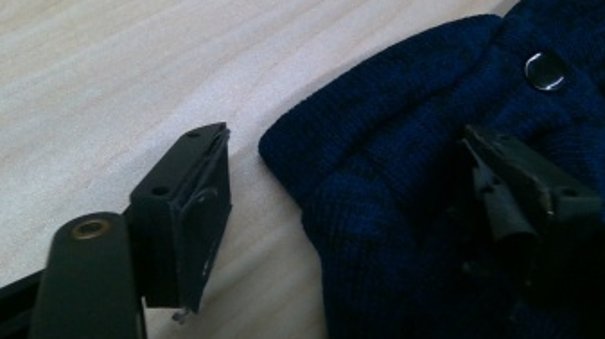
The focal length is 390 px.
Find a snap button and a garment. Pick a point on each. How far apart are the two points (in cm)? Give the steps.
Snap button: at (544, 72), depth ≈ 10.3 cm
Garment: at (397, 97), depth ≈ 9.6 cm
Gap in the image plane ≈ 4.1 cm
Depth gap = 10.3 − 9.6 = 0.7 cm
Straight-line distance = √(gap in the image plane² + depth gap²) = √(4.1² + 0.7²) = 4.2 cm
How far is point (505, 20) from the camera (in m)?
0.112
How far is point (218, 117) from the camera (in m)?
0.116
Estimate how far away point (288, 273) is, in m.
0.105
